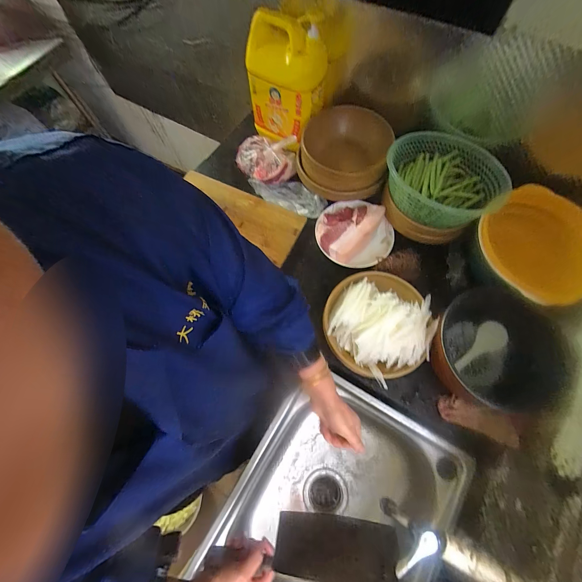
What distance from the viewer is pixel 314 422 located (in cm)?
76.3

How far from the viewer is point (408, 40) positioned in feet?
1.91

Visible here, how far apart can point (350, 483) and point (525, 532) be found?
366 mm

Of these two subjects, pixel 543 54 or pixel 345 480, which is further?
pixel 345 480

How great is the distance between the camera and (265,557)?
41.9 centimetres

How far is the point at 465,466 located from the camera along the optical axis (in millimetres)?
563

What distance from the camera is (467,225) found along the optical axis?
0.62 meters

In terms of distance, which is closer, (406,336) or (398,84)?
(406,336)

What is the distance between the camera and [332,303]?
610mm

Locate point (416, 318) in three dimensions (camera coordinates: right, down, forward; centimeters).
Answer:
(25.3, 5.4, 55.4)

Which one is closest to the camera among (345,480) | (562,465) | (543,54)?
(562,465)

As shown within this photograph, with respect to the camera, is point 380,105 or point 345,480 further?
point 380,105

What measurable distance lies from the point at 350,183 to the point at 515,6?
1.250 ft

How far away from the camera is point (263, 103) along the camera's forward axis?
0.75 meters

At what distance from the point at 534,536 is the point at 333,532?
0.31 meters

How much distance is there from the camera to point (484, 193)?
2.184ft

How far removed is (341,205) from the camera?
28.90 inches

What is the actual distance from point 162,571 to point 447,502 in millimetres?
510

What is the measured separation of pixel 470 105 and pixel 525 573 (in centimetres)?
99.5

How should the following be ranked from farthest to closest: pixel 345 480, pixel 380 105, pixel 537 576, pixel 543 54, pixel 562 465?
pixel 380 105, pixel 345 480, pixel 543 54, pixel 562 465, pixel 537 576

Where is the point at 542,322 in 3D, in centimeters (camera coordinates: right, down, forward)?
(53.5, 6.7, 58.5)

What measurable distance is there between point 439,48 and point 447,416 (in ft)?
2.61

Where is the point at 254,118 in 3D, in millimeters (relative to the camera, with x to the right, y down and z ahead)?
(-109, -516, 827)
